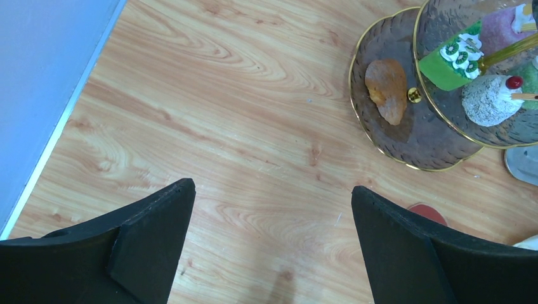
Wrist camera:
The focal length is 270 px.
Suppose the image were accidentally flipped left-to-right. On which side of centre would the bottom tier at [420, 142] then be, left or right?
left
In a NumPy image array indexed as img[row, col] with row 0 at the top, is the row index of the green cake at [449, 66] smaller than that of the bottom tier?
yes
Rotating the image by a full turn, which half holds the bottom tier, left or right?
right
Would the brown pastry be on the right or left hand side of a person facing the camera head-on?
left
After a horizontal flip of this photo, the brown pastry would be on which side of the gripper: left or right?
left
